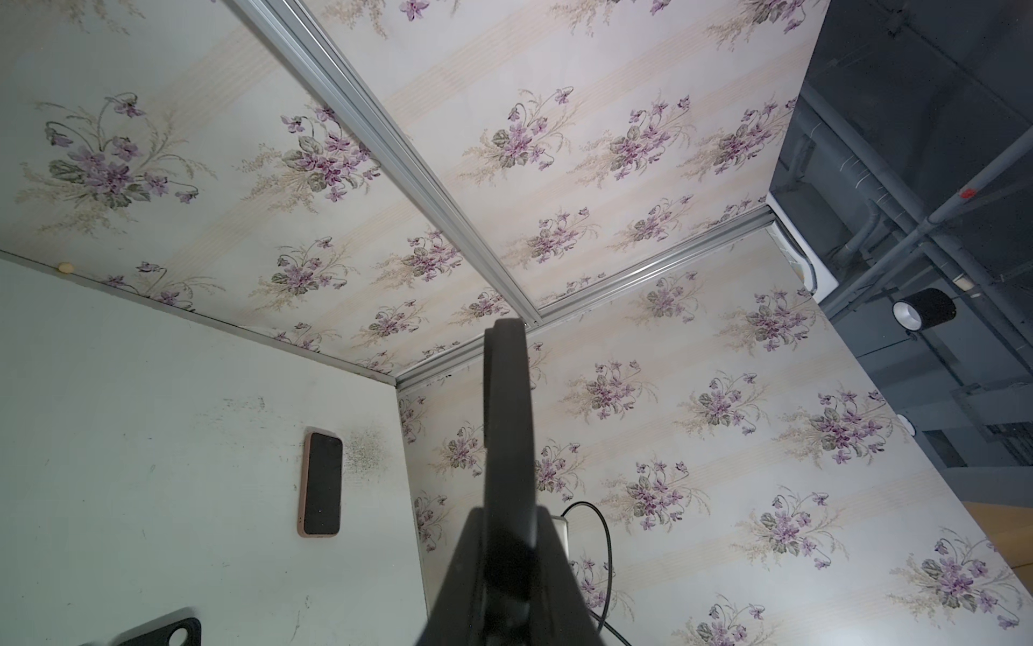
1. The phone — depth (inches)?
24.5in
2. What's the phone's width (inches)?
2.5in
